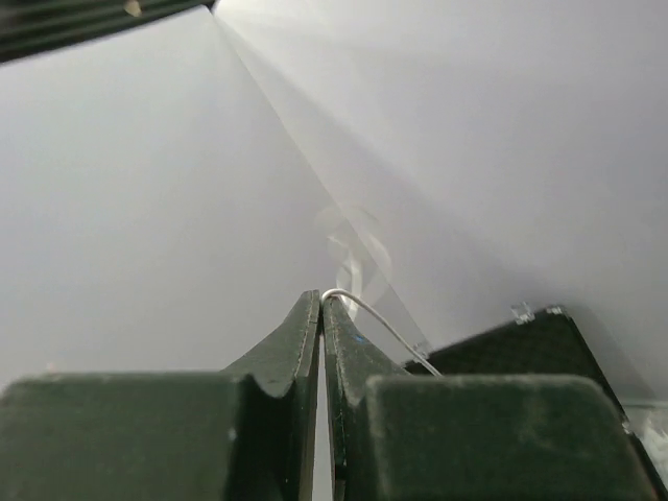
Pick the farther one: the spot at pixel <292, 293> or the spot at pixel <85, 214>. The spot at pixel <292, 293>.
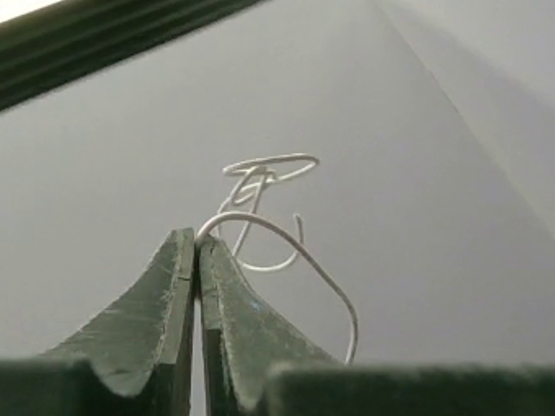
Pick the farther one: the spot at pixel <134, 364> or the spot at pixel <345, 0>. The spot at pixel <345, 0>.
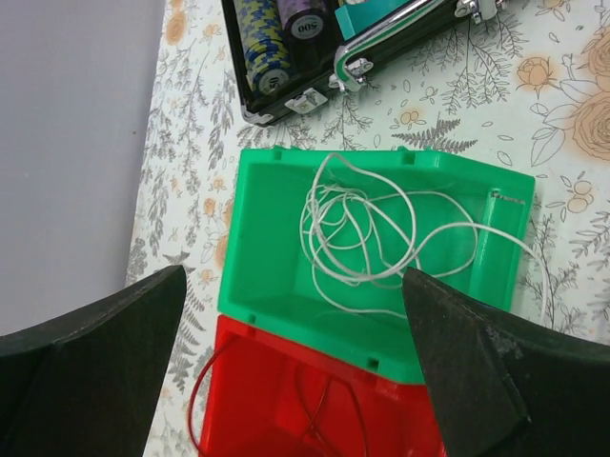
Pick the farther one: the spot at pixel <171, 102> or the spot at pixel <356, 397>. The spot at pixel <171, 102>.
